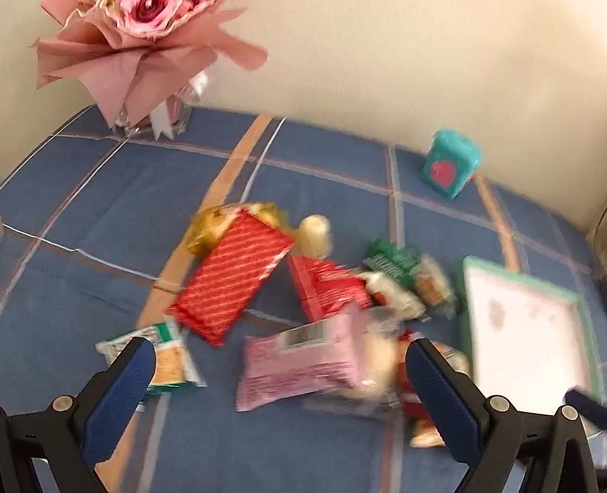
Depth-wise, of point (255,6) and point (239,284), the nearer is point (239,284).
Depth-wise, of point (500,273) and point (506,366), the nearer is point (506,366).
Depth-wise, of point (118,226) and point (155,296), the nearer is point (155,296).
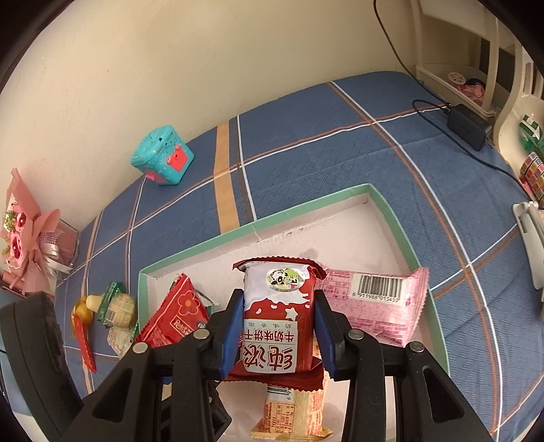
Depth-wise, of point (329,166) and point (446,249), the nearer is point (446,249).
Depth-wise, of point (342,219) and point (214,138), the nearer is point (342,219).
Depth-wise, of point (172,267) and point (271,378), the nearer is point (271,378).
